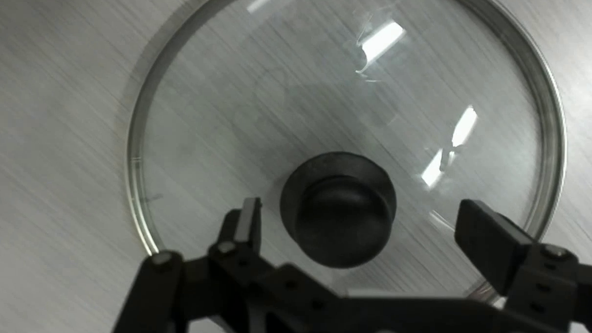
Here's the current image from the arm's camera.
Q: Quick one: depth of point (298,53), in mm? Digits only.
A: 196
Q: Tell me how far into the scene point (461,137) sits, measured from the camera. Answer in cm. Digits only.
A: 20.6
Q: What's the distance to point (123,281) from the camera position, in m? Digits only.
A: 0.248
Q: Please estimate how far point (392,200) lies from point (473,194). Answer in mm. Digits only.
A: 70
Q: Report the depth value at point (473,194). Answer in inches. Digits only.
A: 8.5
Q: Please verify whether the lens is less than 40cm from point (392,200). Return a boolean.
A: True
